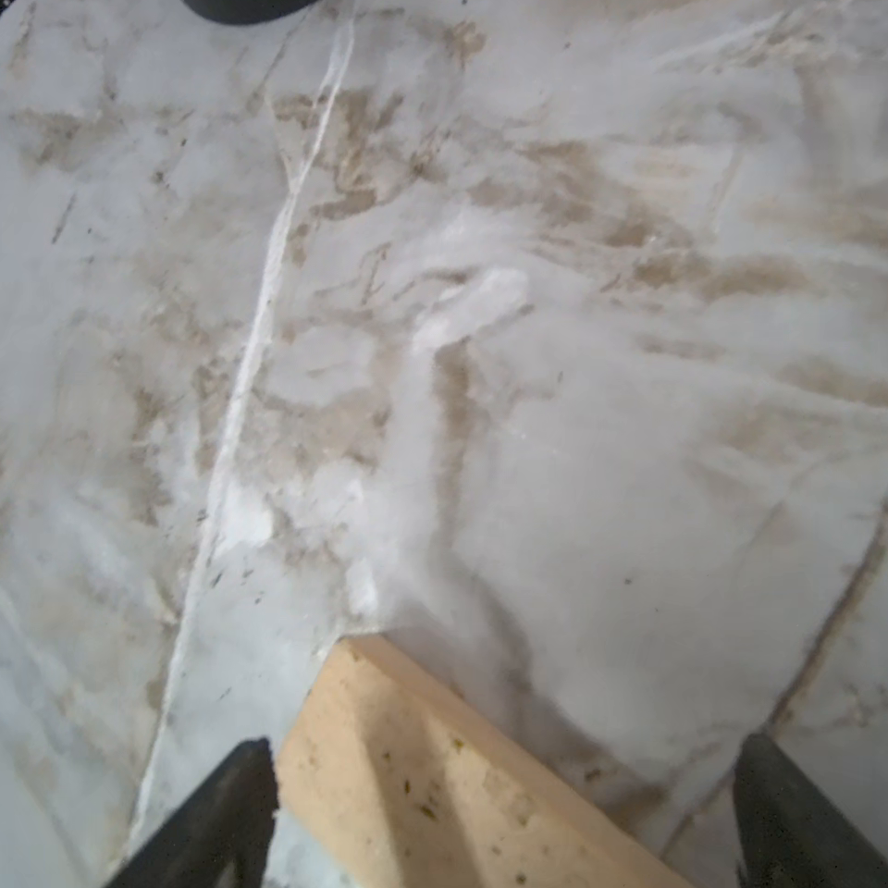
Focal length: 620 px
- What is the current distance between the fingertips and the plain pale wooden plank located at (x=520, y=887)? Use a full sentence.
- The gap from the gripper tips to the plain pale wooden plank located at (x=520, y=887) is around 0.6 in.
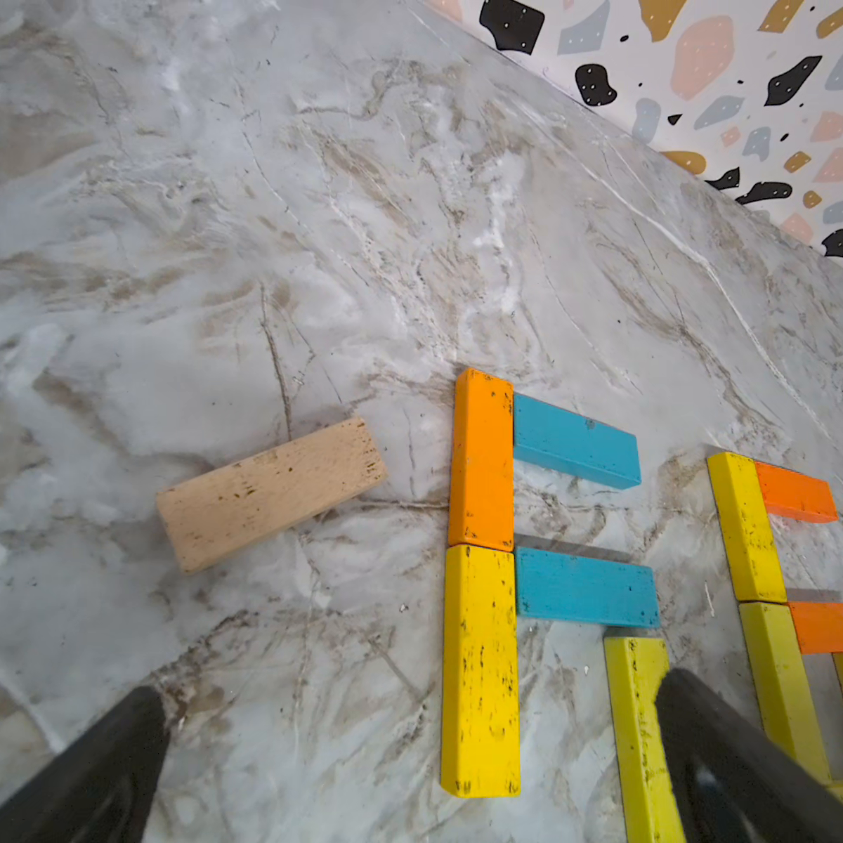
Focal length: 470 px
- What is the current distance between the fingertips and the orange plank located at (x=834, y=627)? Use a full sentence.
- The gap from the gripper tips to the orange plank located at (x=834, y=627) is around 14.3 in.
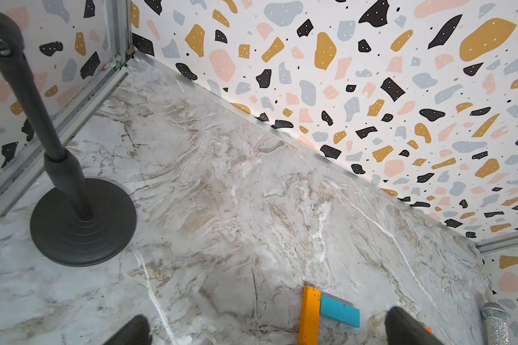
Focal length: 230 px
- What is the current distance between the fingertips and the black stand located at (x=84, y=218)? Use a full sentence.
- The gap from the gripper tips to the black stand located at (x=84, y=218) is around 11.5 in.
